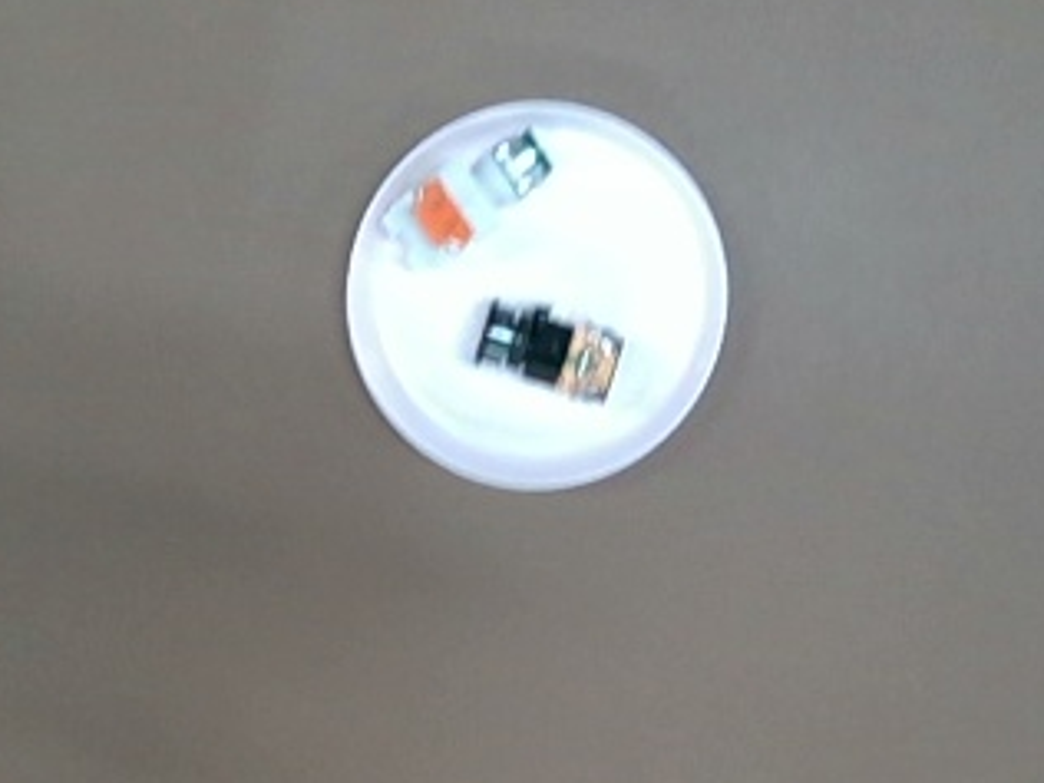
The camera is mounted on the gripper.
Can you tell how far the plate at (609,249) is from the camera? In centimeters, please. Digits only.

62.6

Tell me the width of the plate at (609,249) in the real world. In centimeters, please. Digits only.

18.3

